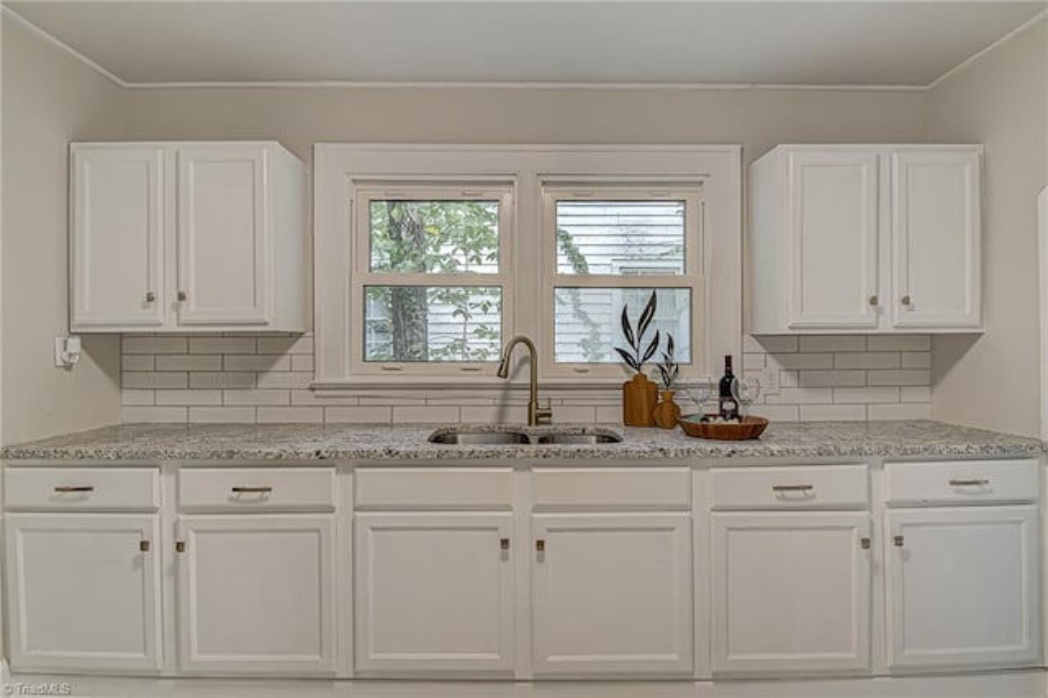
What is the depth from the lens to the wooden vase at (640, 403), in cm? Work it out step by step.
Edges: (640, 373), (640, 427)
Real span parallel to the image plane ≈ 23.1 cm
Apparent span = 427 - 373 = 54 px
Focal length ≈ 660 px
Depth = focal length × real span / apparent span = 660 × 23.1 / 54 = 282.3 cm
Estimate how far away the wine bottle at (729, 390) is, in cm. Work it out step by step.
Edges: (726, 354), (729, 419)
Real span parallel to the image plane ≈ 27.1 cm
Apparent span = √((729 - 726)² + (419 - 354)²) = 65 px
Depth = focal length × real span / apparent span = 660 × 27.1 / 65 = 275.2 cm
